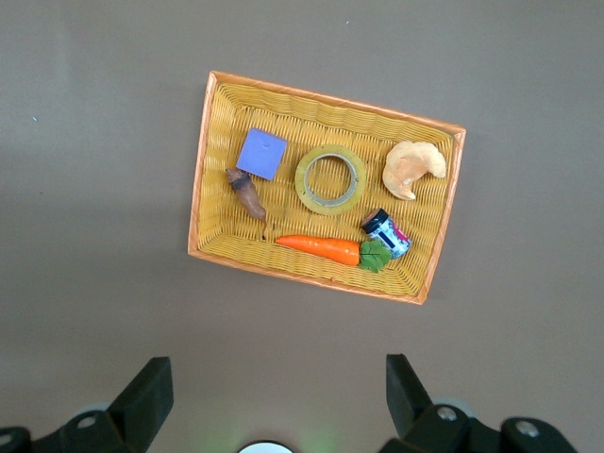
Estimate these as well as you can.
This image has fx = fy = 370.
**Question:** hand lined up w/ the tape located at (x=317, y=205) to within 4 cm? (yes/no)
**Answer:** no

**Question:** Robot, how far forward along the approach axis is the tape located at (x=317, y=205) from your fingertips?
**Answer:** 42.6 cm

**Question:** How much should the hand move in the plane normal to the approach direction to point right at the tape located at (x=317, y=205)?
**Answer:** right 3.6 cm; up 4.7 cm

